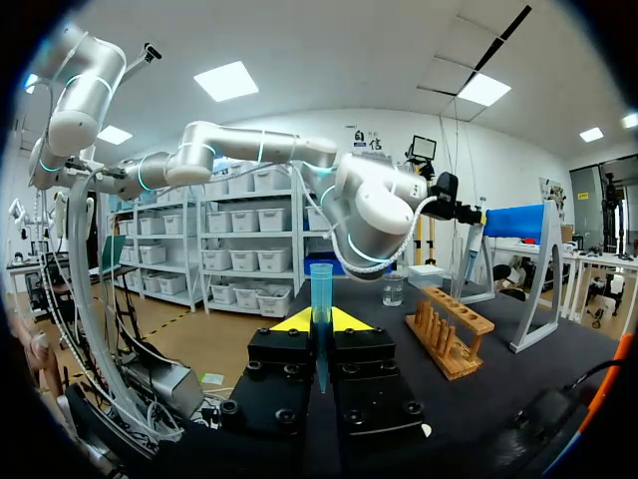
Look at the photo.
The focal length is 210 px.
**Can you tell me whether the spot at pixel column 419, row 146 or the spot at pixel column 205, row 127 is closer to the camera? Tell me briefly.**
The spot at pixel column 205, row 127, it seems.

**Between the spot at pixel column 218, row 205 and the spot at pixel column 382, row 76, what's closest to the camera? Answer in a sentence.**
The spot at pixel column 382, row 76 is closer.

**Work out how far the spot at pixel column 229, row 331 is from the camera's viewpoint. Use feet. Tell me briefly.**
Looks like 5.8 feet.

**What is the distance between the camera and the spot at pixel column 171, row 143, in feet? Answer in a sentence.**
The camera is 8.9 feet from the spot at pixel column 171, row 143.

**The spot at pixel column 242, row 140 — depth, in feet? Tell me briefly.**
1.8 feet from the camera.

